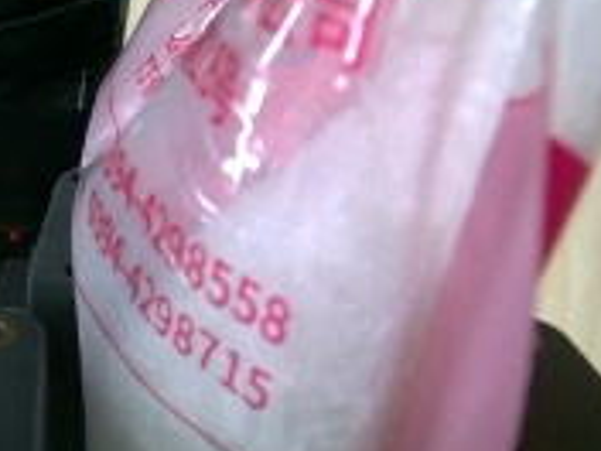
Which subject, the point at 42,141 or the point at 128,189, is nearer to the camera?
the point at 128,189

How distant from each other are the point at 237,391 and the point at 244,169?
0.019 meters

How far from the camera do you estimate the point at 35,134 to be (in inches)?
66.95

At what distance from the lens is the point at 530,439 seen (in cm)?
6.7

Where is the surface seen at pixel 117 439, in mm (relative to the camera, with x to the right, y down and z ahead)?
(-19, 22, 73)

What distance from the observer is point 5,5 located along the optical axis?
6.065ft

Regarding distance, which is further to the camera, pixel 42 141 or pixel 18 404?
pixel 42 141

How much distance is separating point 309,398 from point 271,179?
0.018 meters

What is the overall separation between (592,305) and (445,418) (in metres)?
0.167

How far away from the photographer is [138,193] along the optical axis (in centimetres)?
7.2

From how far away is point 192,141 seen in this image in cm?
6.8

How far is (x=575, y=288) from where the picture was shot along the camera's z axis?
21.8 cm

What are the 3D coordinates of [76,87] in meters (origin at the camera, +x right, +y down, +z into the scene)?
(-0.657, -0.407, 2.095)

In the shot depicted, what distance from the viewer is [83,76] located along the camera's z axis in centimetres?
209.4

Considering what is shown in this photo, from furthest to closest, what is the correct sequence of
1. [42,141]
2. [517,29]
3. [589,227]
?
[42,141] > [589,227] > [517,29]

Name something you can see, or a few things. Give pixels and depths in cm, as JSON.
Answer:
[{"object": "pink-printed plastic bag", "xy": [291, 326], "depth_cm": 6.1}]

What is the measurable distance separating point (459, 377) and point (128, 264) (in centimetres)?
3.3

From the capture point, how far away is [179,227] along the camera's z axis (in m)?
0.067
